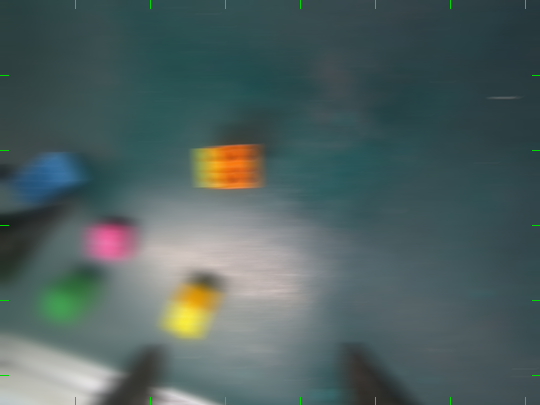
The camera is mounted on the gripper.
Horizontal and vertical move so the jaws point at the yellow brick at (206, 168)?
3.4 cm left; 2.7 cm up

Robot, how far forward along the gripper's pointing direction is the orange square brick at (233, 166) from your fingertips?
About 13.1 cm

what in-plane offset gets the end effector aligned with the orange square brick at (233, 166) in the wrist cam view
0.9 cm left; 3.5 cm up

